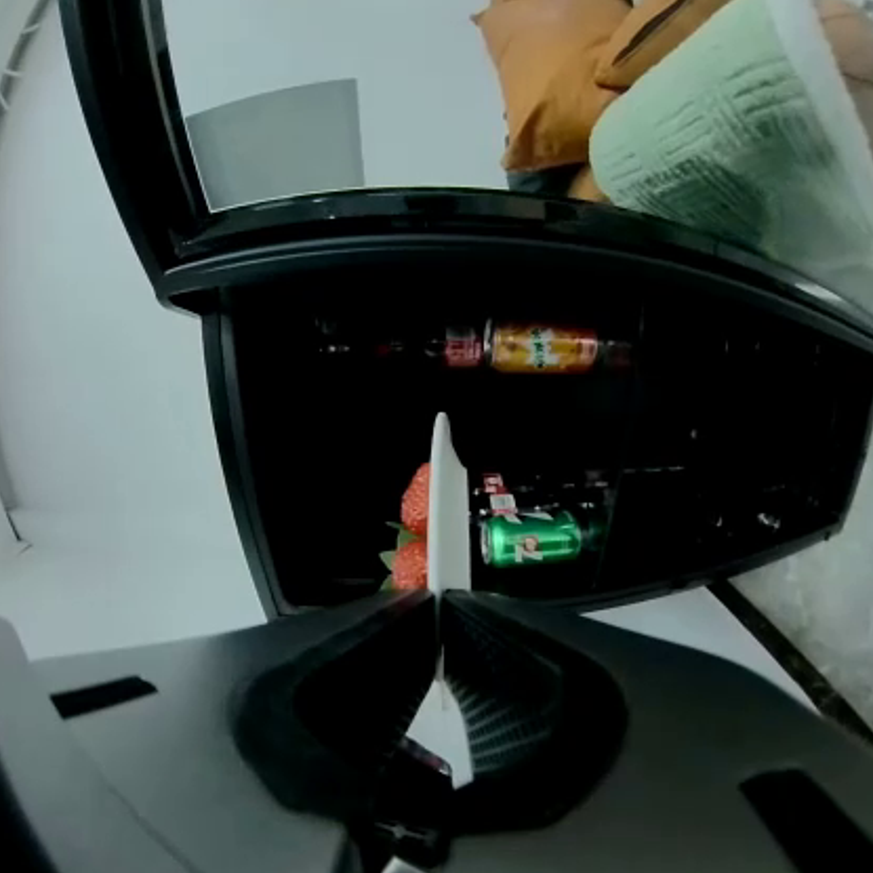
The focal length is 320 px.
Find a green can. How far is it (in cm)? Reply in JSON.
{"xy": [529, 537], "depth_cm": 34.6}
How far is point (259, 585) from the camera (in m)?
0.290
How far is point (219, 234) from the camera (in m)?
0.151
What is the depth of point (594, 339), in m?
0.300
